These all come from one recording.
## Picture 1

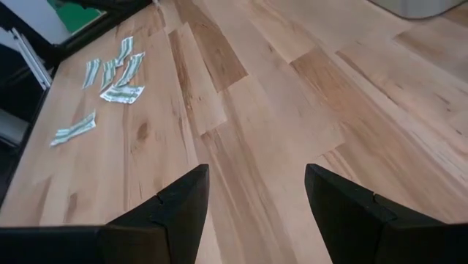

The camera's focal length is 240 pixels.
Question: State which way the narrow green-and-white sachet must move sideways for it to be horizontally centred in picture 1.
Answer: Right

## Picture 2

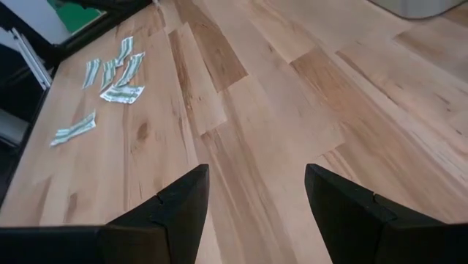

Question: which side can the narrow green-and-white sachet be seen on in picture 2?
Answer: Left

